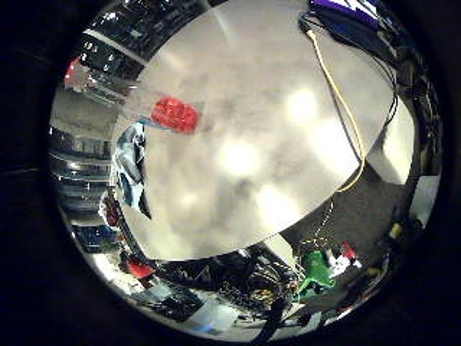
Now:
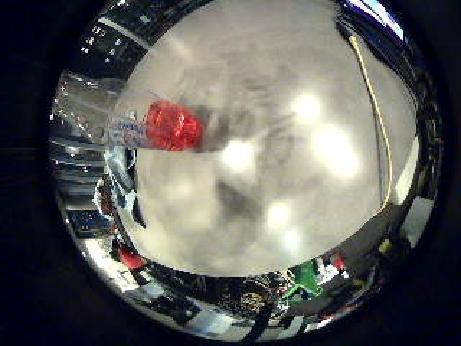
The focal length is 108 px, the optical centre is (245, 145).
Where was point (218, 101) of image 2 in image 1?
[208, 97]
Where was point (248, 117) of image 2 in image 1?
[228, 104]
